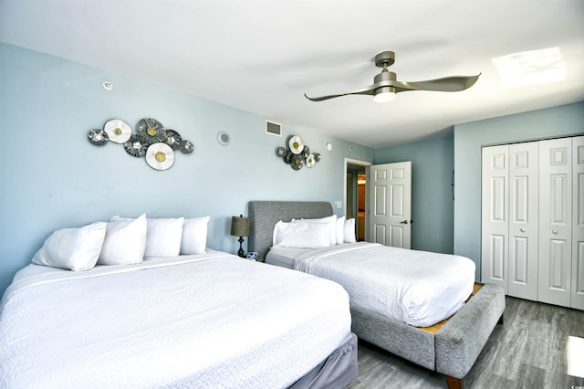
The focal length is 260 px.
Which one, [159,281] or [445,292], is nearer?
[159,281]

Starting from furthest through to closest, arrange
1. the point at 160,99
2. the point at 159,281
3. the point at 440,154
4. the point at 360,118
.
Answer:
the point at 440,154 → the point at 360,118 → the point at 160,99 → the point at 159,281

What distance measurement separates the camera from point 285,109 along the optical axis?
132 inches

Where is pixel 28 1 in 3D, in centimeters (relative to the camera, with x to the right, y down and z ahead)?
(-164, -120, 161)

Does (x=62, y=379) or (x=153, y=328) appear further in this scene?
(x=153, y=328)

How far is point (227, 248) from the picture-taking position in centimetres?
326

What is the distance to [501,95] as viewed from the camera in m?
2.82

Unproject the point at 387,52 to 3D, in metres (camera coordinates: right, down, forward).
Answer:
(0.75, -1.11, 2.02)

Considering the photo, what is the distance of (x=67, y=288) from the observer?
148 cm

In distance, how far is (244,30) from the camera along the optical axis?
183cm

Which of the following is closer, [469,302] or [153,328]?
[153,328]

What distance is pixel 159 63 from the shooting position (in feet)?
7.57

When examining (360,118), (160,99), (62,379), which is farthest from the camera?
(360,118)

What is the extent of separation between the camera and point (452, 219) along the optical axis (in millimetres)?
4488

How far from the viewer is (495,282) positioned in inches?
140

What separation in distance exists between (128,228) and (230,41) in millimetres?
1680

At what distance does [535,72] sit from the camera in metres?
2.33

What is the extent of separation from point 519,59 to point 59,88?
3.90 metres

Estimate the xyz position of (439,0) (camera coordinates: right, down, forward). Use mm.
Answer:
(871, -1146, 1521)

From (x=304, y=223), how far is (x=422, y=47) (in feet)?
7.56

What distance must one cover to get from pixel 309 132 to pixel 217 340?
3719 millimetres

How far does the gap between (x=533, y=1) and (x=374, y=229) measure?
4.20 m

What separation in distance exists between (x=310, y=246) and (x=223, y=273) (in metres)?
1.61
